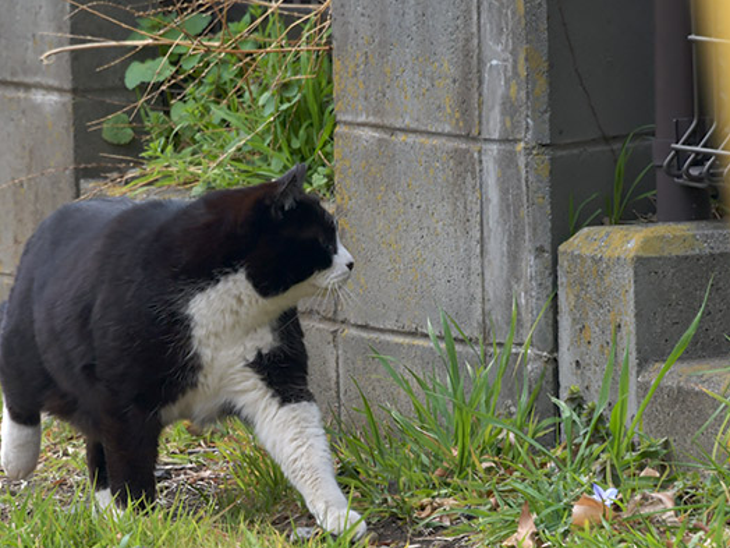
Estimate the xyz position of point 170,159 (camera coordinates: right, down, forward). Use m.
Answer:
(-0.63, -0.37, 10.73)

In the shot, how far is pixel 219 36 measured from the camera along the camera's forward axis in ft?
35.9

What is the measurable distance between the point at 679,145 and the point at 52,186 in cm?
304

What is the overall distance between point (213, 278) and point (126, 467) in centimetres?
51

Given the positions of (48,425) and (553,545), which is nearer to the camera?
(553,545)

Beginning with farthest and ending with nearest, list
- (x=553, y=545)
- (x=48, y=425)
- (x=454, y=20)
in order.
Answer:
(x=48, y=425)
(x=454, y=20)
(x=553, y=545)

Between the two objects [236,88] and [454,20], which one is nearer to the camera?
[454,20]

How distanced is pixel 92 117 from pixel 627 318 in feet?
10.2

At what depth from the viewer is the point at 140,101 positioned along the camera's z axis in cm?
1093

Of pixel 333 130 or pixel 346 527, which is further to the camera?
pixel 333 130

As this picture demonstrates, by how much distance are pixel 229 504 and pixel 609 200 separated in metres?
1.34

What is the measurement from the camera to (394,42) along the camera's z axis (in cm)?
919

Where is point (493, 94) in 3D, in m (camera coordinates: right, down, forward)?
(0.34, -0.47, 8.78)

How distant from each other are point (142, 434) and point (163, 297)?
0.33 metres

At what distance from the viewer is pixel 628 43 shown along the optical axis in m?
9.01

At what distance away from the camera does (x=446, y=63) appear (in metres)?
8.95

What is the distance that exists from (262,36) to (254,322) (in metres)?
2.63

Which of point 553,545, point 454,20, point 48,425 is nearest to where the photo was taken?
point 553,545

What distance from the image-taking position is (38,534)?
7.50 metres

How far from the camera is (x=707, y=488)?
25.3 feet

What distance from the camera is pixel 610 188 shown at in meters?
9.04

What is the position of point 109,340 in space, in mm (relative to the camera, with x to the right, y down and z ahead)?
(-614, 161, 7986)

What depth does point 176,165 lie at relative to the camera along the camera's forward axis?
10655 millimetres
